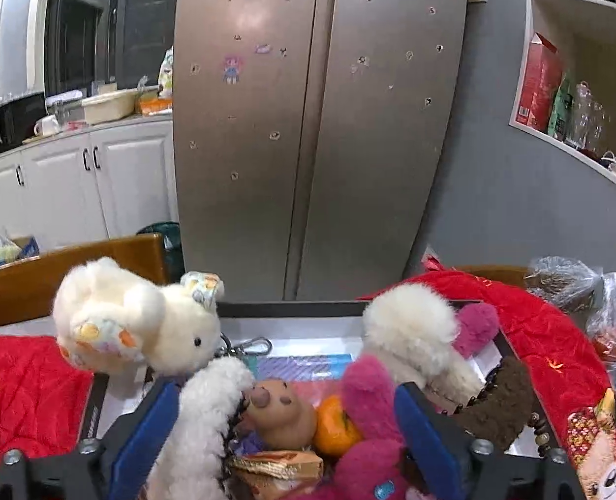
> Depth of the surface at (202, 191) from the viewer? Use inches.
Around 36.5 inches.
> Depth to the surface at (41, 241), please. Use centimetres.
About 120.3 centimetres.
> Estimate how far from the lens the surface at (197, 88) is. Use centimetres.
The surface at (197, 88) sits about 74.3 centimetres away.
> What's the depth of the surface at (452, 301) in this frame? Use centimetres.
The camera is 24.3 centimetres from the surface at (452, 301).
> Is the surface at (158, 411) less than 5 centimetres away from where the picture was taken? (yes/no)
No.
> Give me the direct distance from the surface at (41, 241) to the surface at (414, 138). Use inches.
My estimate is 73.9 inches.
